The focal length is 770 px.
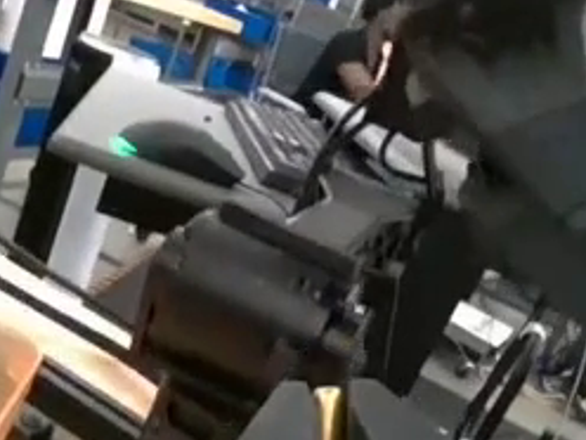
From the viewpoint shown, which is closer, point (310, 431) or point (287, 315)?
point (310, 431)

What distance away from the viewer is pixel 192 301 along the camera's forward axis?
0.284m

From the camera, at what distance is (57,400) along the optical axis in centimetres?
37.8

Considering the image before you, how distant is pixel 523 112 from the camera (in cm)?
23.0

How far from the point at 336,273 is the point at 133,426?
6.05 inches

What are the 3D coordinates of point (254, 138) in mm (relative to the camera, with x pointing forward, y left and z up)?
(914, 48, 95)

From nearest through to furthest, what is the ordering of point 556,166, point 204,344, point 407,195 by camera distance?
point 556,166 < point 204,344 < point 407,195

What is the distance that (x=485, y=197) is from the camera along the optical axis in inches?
9.87

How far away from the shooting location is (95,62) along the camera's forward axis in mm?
1280

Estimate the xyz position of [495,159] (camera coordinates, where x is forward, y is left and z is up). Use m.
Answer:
(0.239, -0.061, 0.018)

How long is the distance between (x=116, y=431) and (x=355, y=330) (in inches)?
5.86

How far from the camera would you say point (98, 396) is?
1.280 ft

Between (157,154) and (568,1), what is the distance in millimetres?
506

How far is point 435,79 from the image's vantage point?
9.28 inches

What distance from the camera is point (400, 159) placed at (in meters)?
0.542

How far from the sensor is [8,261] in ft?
1.658

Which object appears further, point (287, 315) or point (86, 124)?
point (86, 124)

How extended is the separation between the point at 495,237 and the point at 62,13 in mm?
1945

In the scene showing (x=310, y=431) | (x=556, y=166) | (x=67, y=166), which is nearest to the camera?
(x=310, y=431)

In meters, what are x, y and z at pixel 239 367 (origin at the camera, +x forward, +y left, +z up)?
(0.285, 0.020, -0.056)

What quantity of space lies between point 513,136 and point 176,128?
0.507 metres

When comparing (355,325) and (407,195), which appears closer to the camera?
(355,325)

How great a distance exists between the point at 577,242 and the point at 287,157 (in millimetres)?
635
